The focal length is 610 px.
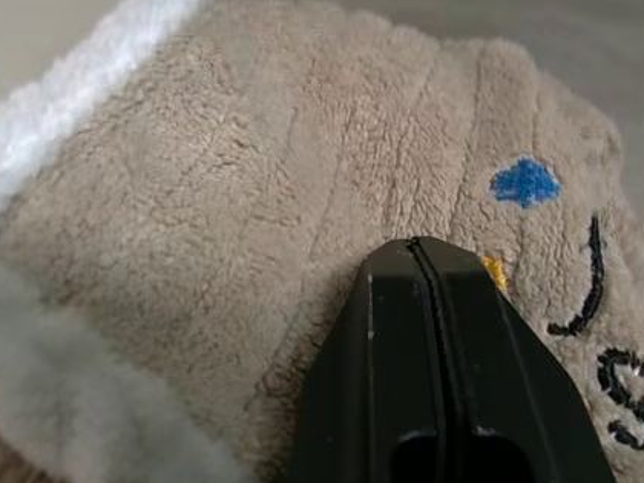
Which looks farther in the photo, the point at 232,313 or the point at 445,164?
the point at 445,164

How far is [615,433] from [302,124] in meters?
0.078

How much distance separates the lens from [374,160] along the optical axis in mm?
120

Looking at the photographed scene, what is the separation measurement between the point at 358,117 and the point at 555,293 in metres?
0.053

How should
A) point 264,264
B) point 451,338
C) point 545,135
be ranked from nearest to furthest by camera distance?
point 451,338 < point 264,264 < point 545,135

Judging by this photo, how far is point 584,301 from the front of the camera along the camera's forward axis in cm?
10.7

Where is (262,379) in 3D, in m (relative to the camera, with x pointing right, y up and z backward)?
(-0.008, -0.019, -0.083)

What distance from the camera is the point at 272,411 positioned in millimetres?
80

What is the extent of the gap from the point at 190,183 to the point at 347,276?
3.1cm

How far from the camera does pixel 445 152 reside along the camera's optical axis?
124 millimetres

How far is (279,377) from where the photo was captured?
8.3 cm

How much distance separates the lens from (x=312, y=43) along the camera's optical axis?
0.137m

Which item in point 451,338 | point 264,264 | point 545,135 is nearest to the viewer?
point 451,338

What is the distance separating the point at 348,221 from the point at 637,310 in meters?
0.059

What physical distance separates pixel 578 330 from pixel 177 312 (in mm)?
66

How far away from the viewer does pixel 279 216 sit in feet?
0.340

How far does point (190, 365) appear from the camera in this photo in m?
0.082

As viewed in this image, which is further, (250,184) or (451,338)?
(250,184)

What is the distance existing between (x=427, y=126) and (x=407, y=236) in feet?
0.106

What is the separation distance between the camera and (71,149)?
0.099m

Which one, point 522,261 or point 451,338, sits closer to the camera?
point 451,338

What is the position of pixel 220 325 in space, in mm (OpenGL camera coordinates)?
(-14, -12, -87)

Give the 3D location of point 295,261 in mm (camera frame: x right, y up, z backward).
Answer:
(-4, -3, -98)
